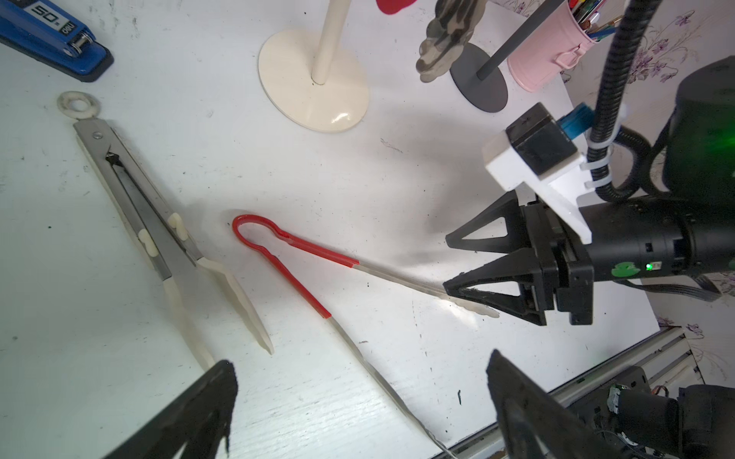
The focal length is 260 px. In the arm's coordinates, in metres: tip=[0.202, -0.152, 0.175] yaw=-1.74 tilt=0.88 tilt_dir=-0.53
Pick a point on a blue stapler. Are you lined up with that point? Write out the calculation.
Blue stapler: pixel (70, 45)
Going straight down, the gripper lands at: (293, 342)
Error right in the picture ≈ -0.198 m
Error up in the picture ≈ 0.212 m
Picture right, in the arm's axes = (cos(yaw), sin(yaw)) = (cos(-1.74), sin(-1.74)) = (-0.168, -0.986)
Picture up, in the arm's axes = (-sin(yaw), cos(yaw)) = (0.986, -0.168)
Move = error right * picture right + error up * picture up = -0.198 * (-0.168, -0.986) + 0.212 * (0.986, -0.168) = (0.242, 0.160) m
New position = tip + move = (0.202, -0.152) + (0.242, 0.160) = (0.444, 0.008) m
Distance to move = sqrt(0.242^2 + 0.160^2) = 0.290 m
Lined up (within 0.02 m)? 0.290 >= 0.02, so no
